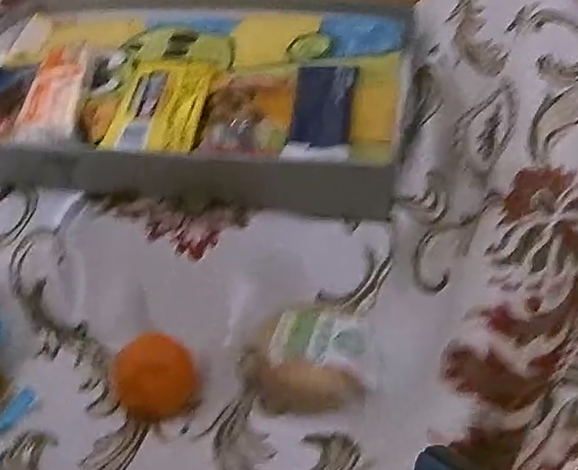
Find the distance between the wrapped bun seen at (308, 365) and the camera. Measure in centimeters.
Roughly 27.1 centimeters.
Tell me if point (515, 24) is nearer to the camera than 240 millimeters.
No.
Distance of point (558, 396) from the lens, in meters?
Roughly 0.197 meters.
